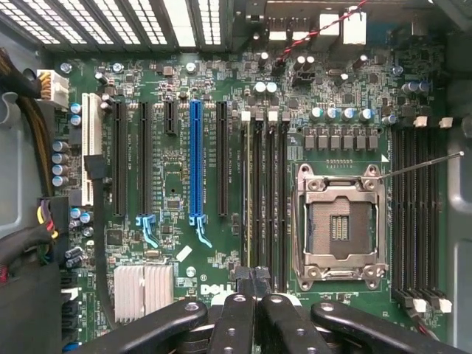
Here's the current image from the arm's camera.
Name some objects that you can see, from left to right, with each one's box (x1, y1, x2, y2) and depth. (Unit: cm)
1. silver cylindrical capacitor: [52, 153, 69, 164]; 22.5 cm
2. silver cylindrical capacitor: [52, 164, 69, 176]; 22.5 cm
3. silver cylindrical capacitor: [52, 176, 69, 187]; 22.4 cm
4. silver cylindrical capacitor: [52, 141, 69, 153]; 22.5 cm
5. green computer motherboard: [56, 44, 446, 342]; 22.1 cm
6. silver cylindrical capacitor: [64, 246, 83, 259]; 22.7 cm
7. silver cylindrical capacitor: [80, 212, 94, 224]; 22.5 cm
8. black cable: [84, 155, 120, 330]; 21.3 cm
9. silver cylindrical capacitor: [94, 72, 108, 86]; 22.2 cm
10. black expansion slot: [111, 102, 128, 217]; 22.5 cm
11. black expansion slot: [138, 103, 153, 215]; 22.7 cm
12. black expansion slot: [164, 100, 178, 136]; 22.9 cm
13. blue expansion slot: [189, 100, 212, 248]; 22.3 cm
14. black expansion slot: [216, 102, 229, 216]; 22.9 cm
15. black memory slot: [265, 126, 277, 288]; 23.4 cm
16. black memory slot: [277, 122, 289, 292]; 23.3 cm
17. silver CPU socket: [291, 164, 388, 291]; 23.6 cm
18. silver cylindrical capacitor: [293, 56, 306, 71]; 22.5 cm
19. silver cylindrical capacitor: [341, 108, 355, 122]; 23.0 cm
20. silver cylindrical capacitor: [358, 108, 373, 122]; 23.0 cm

